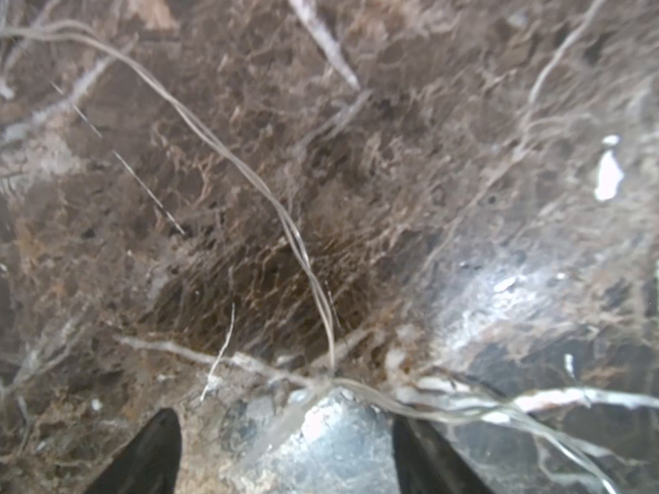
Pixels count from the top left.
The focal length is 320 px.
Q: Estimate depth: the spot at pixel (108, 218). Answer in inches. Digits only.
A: 3.7
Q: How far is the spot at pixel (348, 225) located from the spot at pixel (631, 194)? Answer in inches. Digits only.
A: 2.8
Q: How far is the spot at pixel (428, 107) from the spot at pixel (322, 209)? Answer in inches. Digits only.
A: 1.5
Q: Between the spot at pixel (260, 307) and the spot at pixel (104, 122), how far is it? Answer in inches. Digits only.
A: 2.8
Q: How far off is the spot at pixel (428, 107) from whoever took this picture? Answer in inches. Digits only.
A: 3.5
